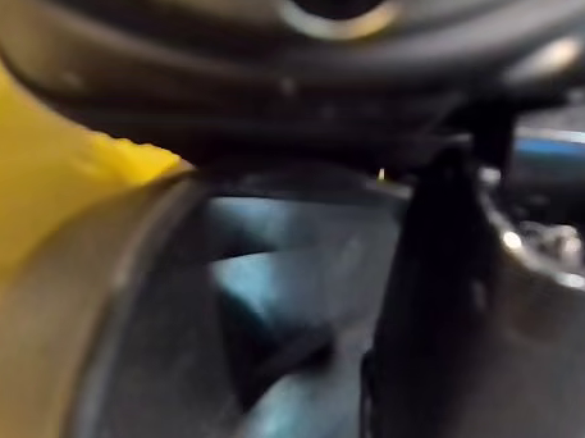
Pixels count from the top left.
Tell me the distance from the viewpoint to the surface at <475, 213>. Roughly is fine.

around 5 cm

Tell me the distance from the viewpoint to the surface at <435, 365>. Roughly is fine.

around 6 cm

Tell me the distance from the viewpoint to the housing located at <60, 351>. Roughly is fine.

around 5 cm

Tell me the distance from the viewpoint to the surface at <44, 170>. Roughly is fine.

around 9 cm

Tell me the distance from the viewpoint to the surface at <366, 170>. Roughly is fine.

around 7 cm

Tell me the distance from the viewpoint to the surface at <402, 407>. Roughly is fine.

around 7 cm

